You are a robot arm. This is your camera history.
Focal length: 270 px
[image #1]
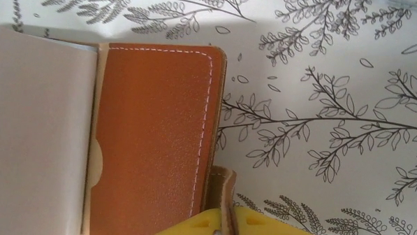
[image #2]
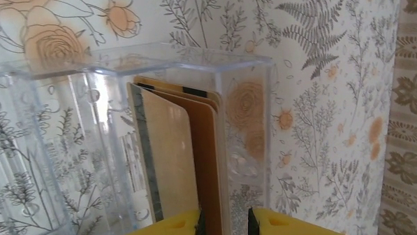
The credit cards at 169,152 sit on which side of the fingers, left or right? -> Left
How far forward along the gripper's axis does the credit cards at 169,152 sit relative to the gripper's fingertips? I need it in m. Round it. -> 0.02 m
